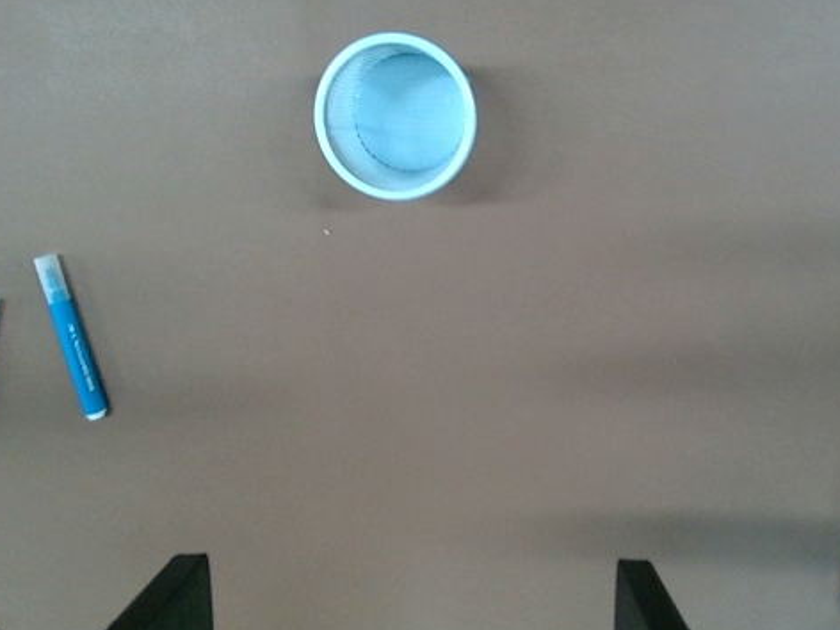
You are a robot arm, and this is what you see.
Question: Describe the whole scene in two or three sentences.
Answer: A light blue round container with mesh-like sides stands open on a plain brownish-grey surface, near the top of the photo. A blue marker with a pale, translucent cap lies on the left side. Two dark gripper fingers poke in from the bottom edge, and most of the surface between them and the container is bare.

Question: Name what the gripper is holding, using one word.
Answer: Nothing

Question: by how far is the light blue cup seen at column 395, row 116 above or below the gripper axis in the wrist cam image
Answer in metres.
Answer: up by 0.165

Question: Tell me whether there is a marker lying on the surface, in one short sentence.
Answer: Yes, a marker is lying on the surface.

Question: side-to-side offset of the light blue cup seen at column 395, row 116 from fingertips
Answer in metres.
Answer: left by 0.035

Question: Along the line the hand is pointing, how far ahead of the fingertips does the light blue cup seen at column 395, row 116 lie (metres)? Digits only.
Answer: 0.328

